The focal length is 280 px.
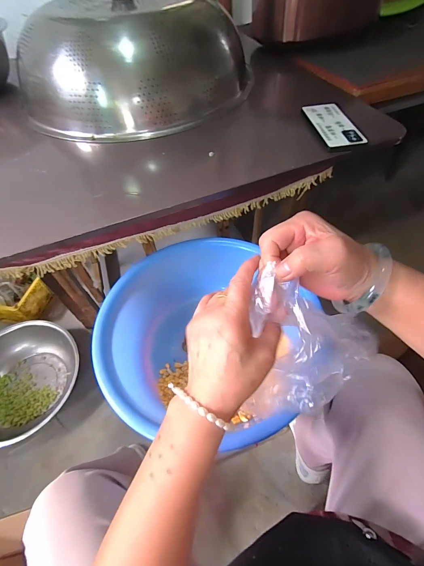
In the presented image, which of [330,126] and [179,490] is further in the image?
[330,126]

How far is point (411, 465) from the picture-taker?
1.121 ft

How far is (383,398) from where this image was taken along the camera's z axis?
379mm

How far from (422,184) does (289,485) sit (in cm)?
140.2

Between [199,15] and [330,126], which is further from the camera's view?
[199,15]

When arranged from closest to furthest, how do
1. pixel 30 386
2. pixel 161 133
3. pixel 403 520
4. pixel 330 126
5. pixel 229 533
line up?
pixel 403 520, pixel 330 126, pixel 161 133, pixel 229 533, pixel 30 386

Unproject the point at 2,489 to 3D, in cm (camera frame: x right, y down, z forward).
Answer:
(-57.7, 56.8, 77.5)

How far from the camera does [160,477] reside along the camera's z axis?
0.22 metres

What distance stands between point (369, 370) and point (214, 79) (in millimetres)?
622

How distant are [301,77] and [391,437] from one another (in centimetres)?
98.0

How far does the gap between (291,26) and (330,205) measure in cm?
90.5

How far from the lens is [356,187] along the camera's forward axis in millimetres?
1480

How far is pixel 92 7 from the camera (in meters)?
0.56

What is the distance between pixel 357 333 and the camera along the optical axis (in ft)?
1.07

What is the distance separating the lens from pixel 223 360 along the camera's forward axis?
0.23 m

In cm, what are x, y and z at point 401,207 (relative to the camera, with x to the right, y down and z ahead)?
(95.1, -37.6, 141.3)

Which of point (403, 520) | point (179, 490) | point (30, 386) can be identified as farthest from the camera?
point (30, 386)

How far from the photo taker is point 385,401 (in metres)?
0.38

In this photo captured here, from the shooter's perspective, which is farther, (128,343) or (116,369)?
(128,343)

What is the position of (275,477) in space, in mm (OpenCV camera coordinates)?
(169, 517, 749)

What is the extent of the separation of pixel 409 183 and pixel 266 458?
1388 millimetres

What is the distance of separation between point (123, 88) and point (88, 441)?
960 millimetres

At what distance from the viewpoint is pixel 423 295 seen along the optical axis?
24.4 centimetres
